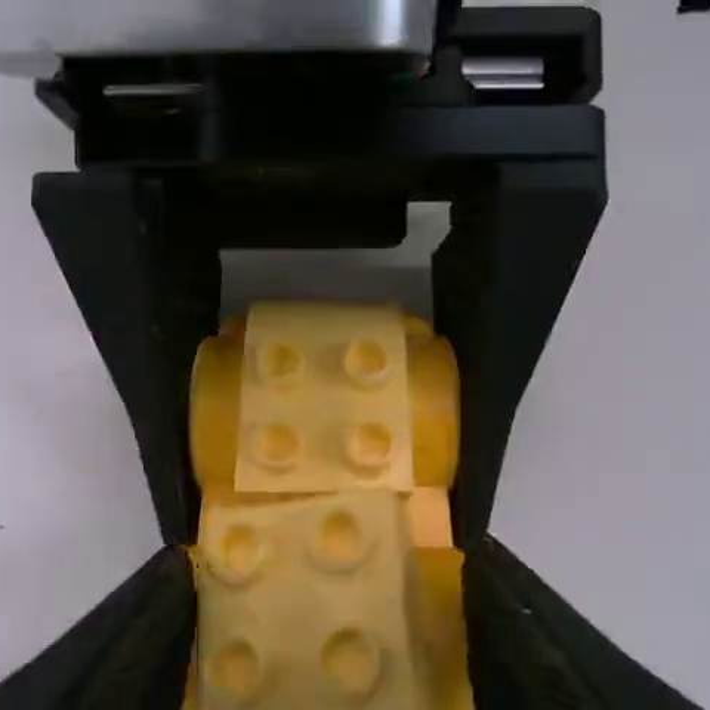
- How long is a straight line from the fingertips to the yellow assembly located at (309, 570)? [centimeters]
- 0.9 centimeters
